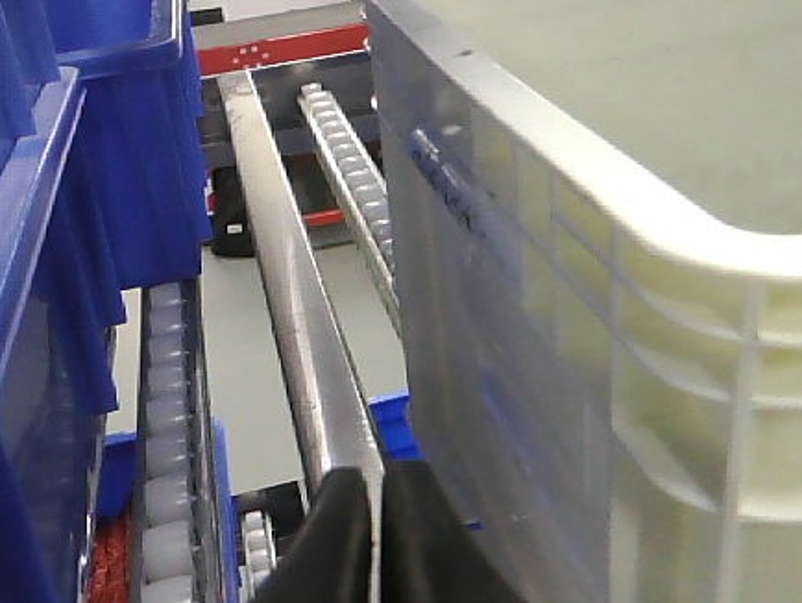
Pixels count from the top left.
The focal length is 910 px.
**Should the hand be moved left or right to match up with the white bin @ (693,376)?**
right

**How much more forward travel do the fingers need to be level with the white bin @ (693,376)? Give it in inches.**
1.7in

